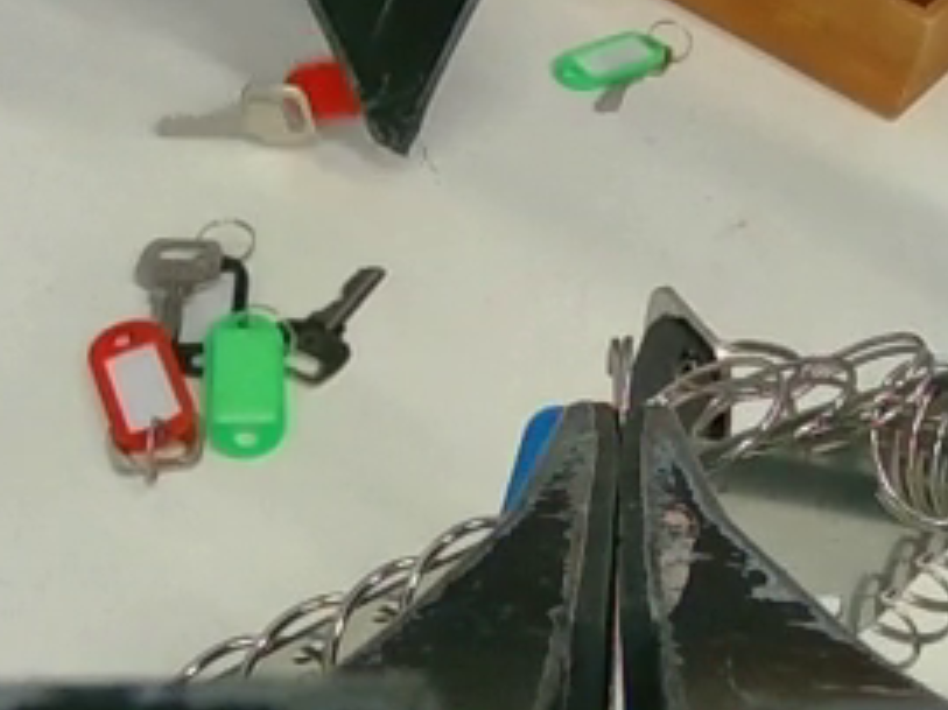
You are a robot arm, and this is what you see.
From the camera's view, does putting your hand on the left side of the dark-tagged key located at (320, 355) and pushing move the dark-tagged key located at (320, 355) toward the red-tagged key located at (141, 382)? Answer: no
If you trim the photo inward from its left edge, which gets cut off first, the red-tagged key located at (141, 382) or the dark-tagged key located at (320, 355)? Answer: the red-tagged key
